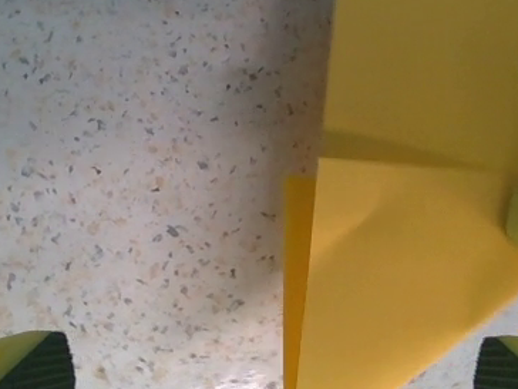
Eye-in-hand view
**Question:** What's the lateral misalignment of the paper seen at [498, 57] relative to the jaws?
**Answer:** Taken left-right from the claw, the paper seen at [498, 57] is located 68 millimetres to the right.

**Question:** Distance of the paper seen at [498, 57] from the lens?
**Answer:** The z-distance from the camera to the paper seen at [498, 57] is 170 millimetres.

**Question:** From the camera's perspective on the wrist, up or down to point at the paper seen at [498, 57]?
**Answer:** In the wrist camera image, pointing straight at the paper seen at [498, 57] requires the gripper to move up.

